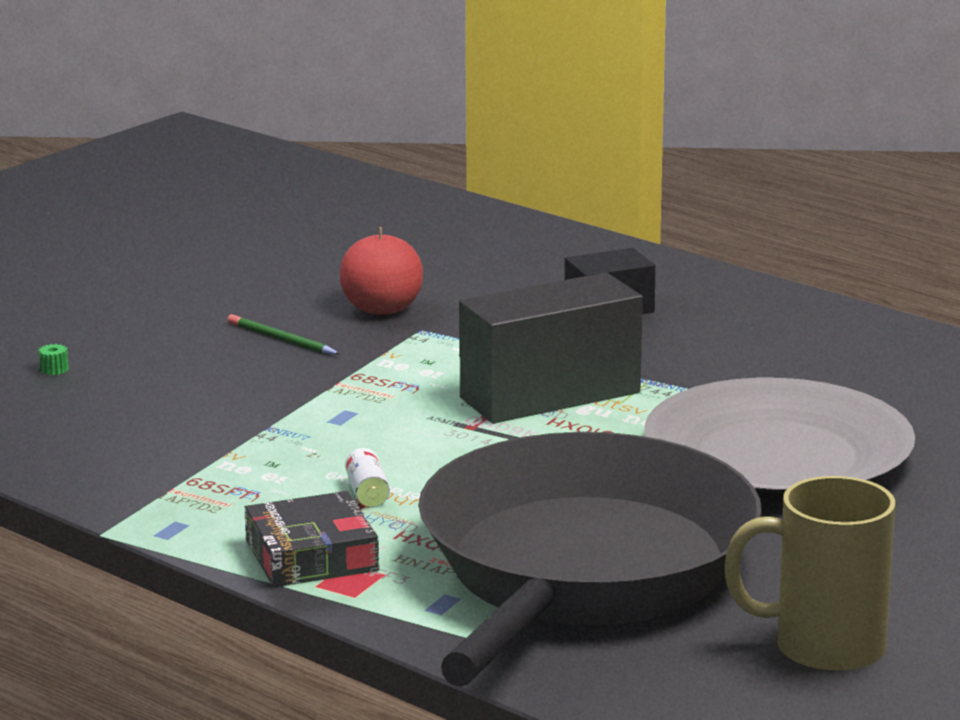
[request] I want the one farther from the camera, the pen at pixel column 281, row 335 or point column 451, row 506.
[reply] pen at pixel column 281, row 335
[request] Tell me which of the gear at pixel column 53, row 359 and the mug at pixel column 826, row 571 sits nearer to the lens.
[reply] mug
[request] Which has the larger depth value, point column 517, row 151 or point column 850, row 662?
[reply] point column 517, row 151
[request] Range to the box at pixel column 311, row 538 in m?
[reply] 1.88
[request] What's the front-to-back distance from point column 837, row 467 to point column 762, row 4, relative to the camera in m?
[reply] 3.12
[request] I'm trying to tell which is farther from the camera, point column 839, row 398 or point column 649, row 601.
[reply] point column 839, row 398
